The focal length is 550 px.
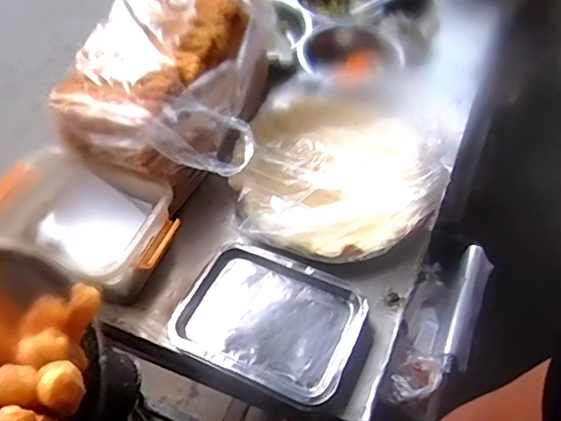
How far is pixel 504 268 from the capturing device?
1.385 m

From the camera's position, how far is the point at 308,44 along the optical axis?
114.8 centimetres

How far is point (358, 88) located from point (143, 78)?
0.412m

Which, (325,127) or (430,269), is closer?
(430,269)

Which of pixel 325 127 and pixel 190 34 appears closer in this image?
pixel 190 34

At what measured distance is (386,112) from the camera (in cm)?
107.8

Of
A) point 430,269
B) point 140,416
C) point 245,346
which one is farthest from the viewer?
point 140,416

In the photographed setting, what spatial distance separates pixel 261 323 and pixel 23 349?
13.25 inches

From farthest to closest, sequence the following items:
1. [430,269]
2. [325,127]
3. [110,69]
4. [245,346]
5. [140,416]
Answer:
[140,416] → [325,127] → [430,269] → [110,69] → [245,346]

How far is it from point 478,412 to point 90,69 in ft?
2.385

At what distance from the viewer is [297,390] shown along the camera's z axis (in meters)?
0.743

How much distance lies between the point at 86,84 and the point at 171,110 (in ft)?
0.480

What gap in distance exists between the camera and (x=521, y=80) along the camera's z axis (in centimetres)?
132.2

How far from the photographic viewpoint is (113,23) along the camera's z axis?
2.967 ft

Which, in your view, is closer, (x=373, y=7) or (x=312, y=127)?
(x=312, y=127)

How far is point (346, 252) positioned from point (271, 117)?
39.3cm

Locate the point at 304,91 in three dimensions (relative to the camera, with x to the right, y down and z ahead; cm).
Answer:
(4.7, -23.5, 105.9)

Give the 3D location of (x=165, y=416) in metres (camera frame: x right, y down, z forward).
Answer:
(-0.262, 0.477, 1.346)

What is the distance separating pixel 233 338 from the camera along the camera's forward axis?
2.493ft

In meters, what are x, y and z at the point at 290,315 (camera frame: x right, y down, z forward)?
(0.016, 0.150, 0.802)

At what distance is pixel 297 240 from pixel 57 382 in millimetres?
415

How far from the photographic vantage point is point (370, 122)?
109.2 centimetres

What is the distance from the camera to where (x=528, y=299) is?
1.403m
